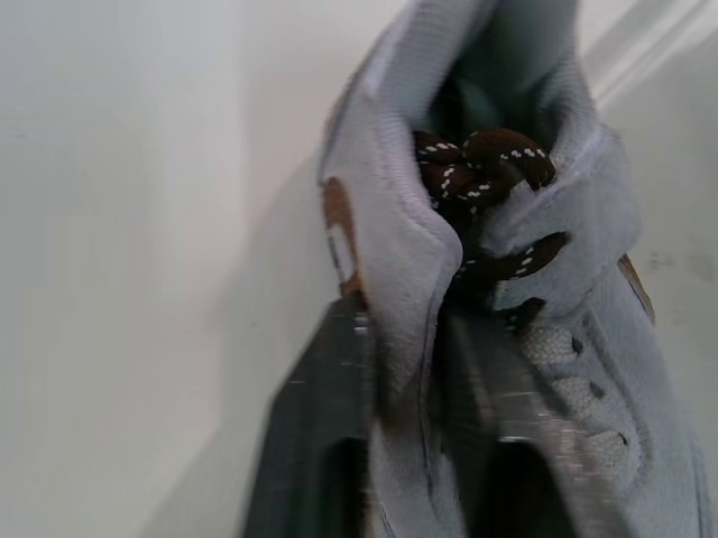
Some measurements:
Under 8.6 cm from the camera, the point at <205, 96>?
No.
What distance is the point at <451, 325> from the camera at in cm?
I'd say 7.6 cm.
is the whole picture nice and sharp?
no, it's a bit soft overall, and the dark fingers near the bottom are especially blurry.
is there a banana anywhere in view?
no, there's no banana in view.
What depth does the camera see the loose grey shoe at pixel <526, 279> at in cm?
Close to 8.1 cm.
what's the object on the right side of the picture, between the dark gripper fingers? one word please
shoe
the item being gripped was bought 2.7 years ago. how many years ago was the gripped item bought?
it was bought 2.7 years ago.
